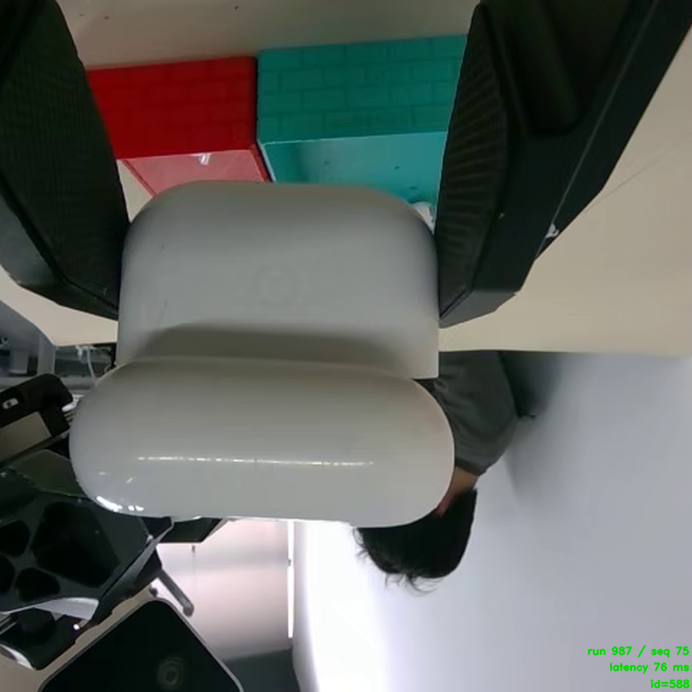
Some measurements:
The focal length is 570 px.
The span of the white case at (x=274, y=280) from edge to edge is 4.9 cm.
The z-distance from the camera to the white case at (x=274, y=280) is 8.4 cm.
